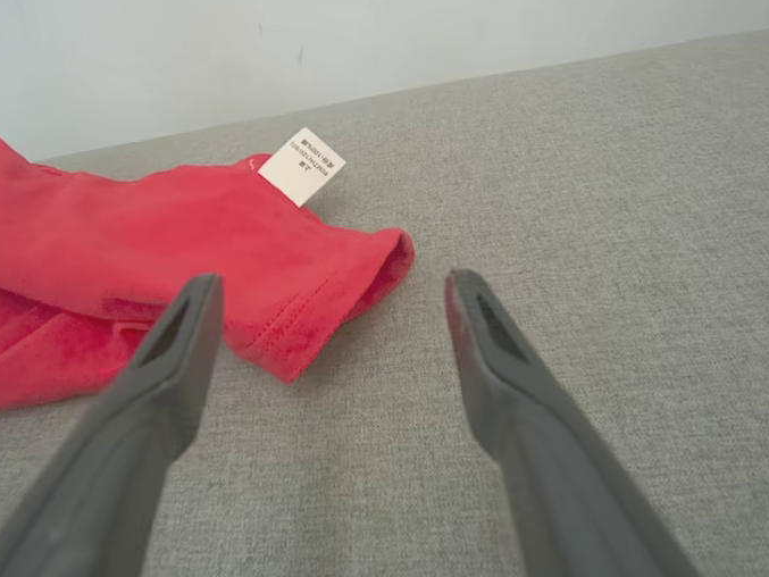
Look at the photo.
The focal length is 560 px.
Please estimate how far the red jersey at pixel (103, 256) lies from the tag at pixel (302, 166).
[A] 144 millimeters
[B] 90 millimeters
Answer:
B
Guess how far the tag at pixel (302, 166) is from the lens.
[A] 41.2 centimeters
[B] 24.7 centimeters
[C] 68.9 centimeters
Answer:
B
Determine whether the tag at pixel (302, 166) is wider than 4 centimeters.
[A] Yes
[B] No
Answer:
B
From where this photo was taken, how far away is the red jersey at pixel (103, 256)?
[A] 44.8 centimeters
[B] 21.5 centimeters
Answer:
B
